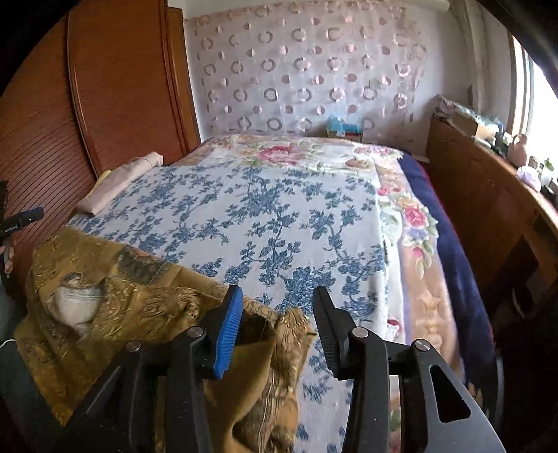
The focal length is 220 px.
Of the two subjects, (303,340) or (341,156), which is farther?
(341,156)

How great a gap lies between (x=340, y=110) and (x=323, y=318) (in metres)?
1.98

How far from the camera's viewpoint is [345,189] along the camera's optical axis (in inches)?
13.02

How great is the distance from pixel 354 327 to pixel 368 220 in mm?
219

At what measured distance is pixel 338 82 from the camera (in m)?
1.43

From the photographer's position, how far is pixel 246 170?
1.296ft

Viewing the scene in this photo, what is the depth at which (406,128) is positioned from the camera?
149.3 cm

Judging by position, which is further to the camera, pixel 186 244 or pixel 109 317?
pixel 186 244

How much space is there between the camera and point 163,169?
1.498 feet

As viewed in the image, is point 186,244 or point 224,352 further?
point 186,244

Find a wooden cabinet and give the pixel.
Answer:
(487,208)

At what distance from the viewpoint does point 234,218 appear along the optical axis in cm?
28.9

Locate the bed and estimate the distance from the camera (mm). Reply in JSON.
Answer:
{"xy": [279, 216], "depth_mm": 288}

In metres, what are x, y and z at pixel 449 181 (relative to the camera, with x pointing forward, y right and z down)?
(1.173, 1.264, -0.426)

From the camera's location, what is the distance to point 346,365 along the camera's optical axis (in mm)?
65

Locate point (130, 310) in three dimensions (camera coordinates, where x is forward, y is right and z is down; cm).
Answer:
(17.5, -14.9, 7.2)

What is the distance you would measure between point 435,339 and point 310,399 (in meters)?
0.41

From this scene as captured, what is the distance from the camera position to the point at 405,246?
0.55 meters

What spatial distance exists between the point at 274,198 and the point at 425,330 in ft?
1.42
